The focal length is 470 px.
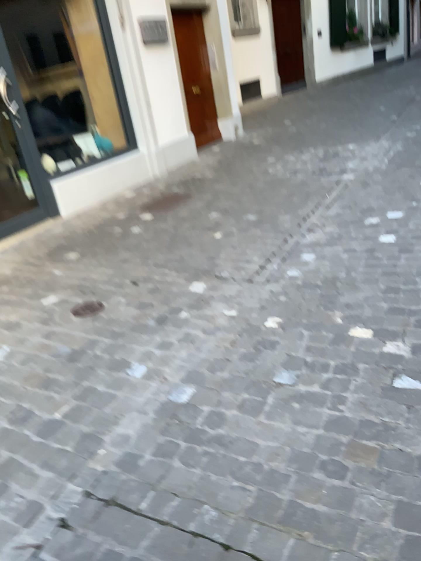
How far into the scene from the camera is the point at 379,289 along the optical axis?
242 centimetres

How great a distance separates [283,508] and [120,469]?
0.59 meters

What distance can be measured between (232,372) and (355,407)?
0.55 m

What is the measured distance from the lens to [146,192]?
4859 mm

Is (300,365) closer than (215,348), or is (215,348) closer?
(300,365)

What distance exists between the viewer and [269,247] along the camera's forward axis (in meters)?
3.20

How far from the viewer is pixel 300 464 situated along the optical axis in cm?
152

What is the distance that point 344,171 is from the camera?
4.53m

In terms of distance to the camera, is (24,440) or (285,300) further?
(285,300)

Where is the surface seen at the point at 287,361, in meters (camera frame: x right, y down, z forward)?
(0.34, 0.38, 2.03)

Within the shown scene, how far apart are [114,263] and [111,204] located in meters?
1.51

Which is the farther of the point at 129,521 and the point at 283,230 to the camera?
the point at 283,230

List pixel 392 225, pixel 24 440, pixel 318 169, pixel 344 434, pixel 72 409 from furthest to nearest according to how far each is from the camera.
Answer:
pixel 318 169 > pixel 392 225 > pixel 72 409 > pixel 24 440 > pixel 344 434

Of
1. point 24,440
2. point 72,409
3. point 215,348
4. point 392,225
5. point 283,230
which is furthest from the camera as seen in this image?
point 283,230

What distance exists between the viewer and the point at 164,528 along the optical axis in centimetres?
141

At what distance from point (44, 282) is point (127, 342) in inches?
44.3

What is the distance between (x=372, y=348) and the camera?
199 centimetres

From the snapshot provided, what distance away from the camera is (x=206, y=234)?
3576 mm

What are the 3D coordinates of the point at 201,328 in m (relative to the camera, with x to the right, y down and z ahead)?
(-0.04, 0.28, 2.41)

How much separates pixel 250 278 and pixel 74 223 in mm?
2148

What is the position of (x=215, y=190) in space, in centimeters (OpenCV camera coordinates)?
(5, -82, 458)

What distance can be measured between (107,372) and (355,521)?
1.25m

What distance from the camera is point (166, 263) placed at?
126 inches
